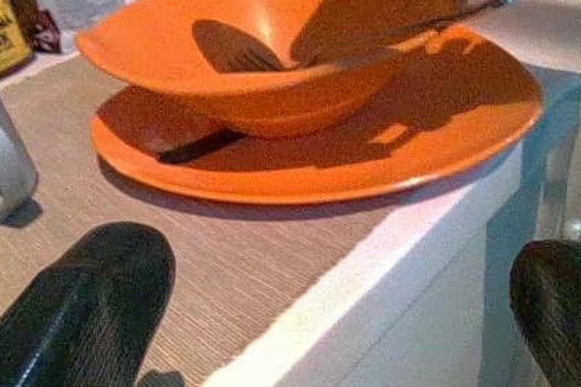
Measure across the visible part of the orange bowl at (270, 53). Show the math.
Actual size ≈ 14.2 cm
Edge pixels: (93, 63), (423, 45)
Size in pixels = √((423 - 93)² + (63 - 45)²) = 330 px
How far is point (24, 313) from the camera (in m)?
0.068
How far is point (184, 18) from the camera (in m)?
0.328
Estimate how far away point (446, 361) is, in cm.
34.4
